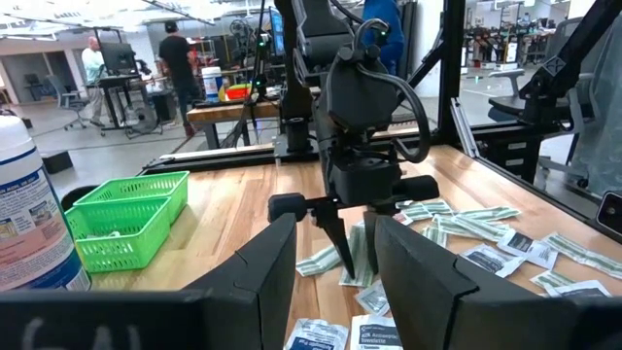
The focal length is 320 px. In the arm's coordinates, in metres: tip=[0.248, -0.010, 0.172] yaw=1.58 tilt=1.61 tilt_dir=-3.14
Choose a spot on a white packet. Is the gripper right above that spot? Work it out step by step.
White packet: at (316, 334)
Where the gripper would land: below the picture
Error right in the picture: about -0.026 m
Error up in the picture: about 0.135 m
Picture right, in the arm's axes = (cos(yaw), sin(yaw)) = (cos(1.58), sin(1.58)) = (-0.009, 1.000)
Picture up, in the arm's axes = (-sin(yaw), cos(yaw)) = (-1.000, -0.009)
Move = error right * picture right + error up * picture up = -0.026 * (-0.009, 1.000) + 0.135 * (-1.000, -0.009) = (-0.135, -0.027) m
Goal = tip + move = (0.248, -0.010) + (-0.135, -0.027) = (0.113, -0.037) m
Distance to move = sqrt((-0.135)^2 + (-0.027)^2) = 0.138 m
Lined up (within 0.02 m)? 0.138 >= 0.02, so no
